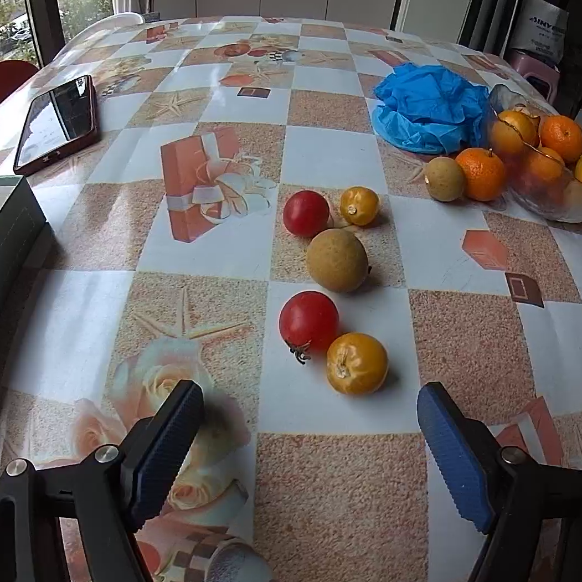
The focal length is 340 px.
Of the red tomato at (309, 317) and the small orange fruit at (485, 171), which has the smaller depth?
The red tomato.
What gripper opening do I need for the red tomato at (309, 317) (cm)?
Approx. 2.3 centimetres.
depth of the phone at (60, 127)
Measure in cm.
Approx. 19.9 centimetres.
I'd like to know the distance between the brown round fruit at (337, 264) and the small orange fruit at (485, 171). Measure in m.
Approx. 0.122 metres.
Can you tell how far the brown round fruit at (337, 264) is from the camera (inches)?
Approx. 5.3 inches.
